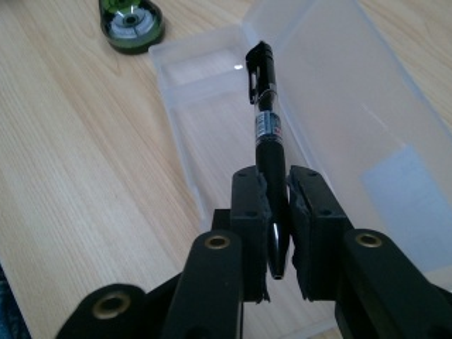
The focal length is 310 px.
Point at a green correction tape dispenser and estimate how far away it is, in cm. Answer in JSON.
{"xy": [132, 24], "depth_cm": 24.1}
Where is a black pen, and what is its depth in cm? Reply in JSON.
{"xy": [280, 213], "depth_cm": 9.5}
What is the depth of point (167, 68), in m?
0.241
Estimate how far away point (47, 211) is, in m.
0.196
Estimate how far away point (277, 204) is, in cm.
9.7
